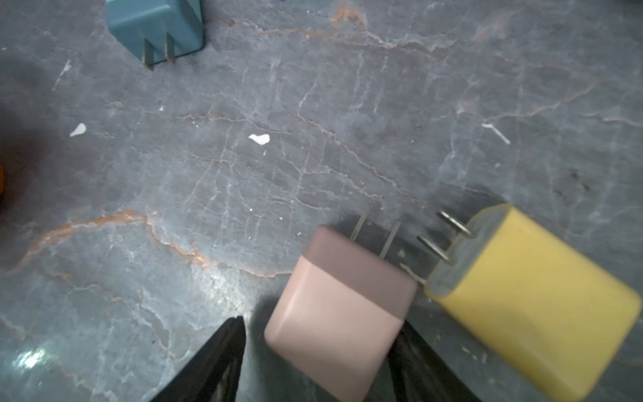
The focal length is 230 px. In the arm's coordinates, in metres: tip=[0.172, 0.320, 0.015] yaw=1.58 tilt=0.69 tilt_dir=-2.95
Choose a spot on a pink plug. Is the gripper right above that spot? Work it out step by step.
Pink plug: at (340, 314)
Spot straight below the gripper: (316, 328)
Error right in the image ≈ 0.012 m
Error up in the image ≈ 0.010 m
Image right, in the arm's axes = (cos(yaw), sin(yaw)) = (cos(1.58), sin(1.58)) = (-0.009, 1.000)
Image up, in the arm's axes = (-sin(yaw), cos(yaw)) = (-1.000, -0.009)
Move = error right × image right + error up × image up = 0.012 × (-0.009, 1.000) + 0.010 × (-1.000, -0.009) = (-0.010, 0.012) m
New position = tip + move = (0.172, 0.320) + (-0.010, 0.012) = (0.162, 0.332) m
Distance to move = √((-0.010)² + 0.012²) = 0.016 m
Lined up (within 0.02 m)? 0.016 < 0.02, so yes
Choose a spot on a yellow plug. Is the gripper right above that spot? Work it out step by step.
Yellow plug: at (532, 314)
Spot straight below the gripper: (316, 328)
Error right in the image ≈ 0.070 m
Error up in the image ≈ 0.012 m
Image right, in the arm's axes = (cos(yaw), sin(yaw)) = (cos(1.58), sin(1.58)) = (-0.009, 1.000)
Image up, in the arm's axes = (-sin(yaw), cos(yaw)) = (-1.000, -0.009)
Move = error right × image right + error up × image up = 0.070 × (-0.009, 1.000) + 0.012 × (-1.000, -0.009) = (-0.013, 0.070) m
New position = tip + move = (0.172, 0.320) + (-0.013, 0.070) = (0.159, 0.390) m
Distance to move = √((-0.013)² + 0.070²) = 0.071 m
Lined up (within 0.02 m)? 0.071 ≥ 0.02, so no
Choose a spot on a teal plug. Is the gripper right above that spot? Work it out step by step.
Teal plug: at (156, 28)
Spot straight below the gripper: (316, 328)
Error right in the image ≈ -0.083 m
Error up in the image ≈ 0.137 m
Image right, in the arm's axes = (cos(yaw), sin(yaw)) = (cos(1.58), sin(1.58)) = (-0.009, 1.000)
Image up, in the arm's axes = (-sin(yaw), cos(yaw)) = (-1.000, -0.009)
Move = error right × image right + error up × image up = -0.083 × (-0.009, 1.000) + 0.137 × (-1.000, -0.009) = (-0.136, -0.084) m
New position = tip + move = (0.172, 0.320) + (-0.136, -0.084) = (0.036, 0.236) m
Distance to move = √((-0.136)² + (-0.084)²) = 0.160 m
Lined up (within 0.02 m)? 0.160 ≥ 0.02, so no
